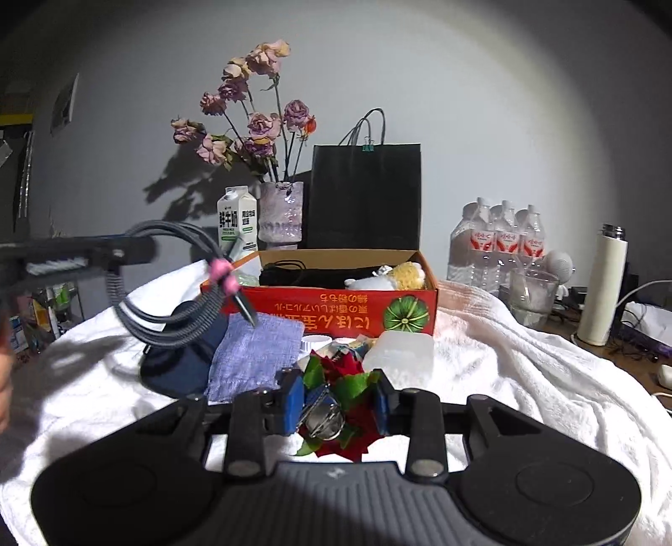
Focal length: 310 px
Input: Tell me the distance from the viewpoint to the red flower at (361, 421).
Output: Around 0.118 m.
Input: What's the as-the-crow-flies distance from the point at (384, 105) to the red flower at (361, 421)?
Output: Around 0.767 m.
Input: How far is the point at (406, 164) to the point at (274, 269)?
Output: Around 0.347 m.
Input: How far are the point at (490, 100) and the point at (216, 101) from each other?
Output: Around 0.653 m.
